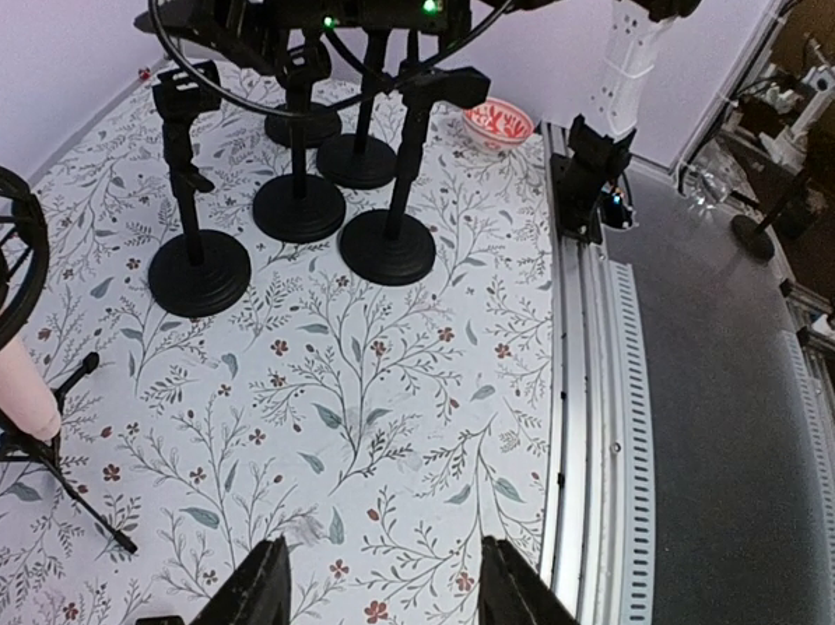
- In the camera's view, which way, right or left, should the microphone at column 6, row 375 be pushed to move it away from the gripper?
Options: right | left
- left
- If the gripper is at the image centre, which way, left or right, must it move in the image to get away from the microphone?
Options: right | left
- right
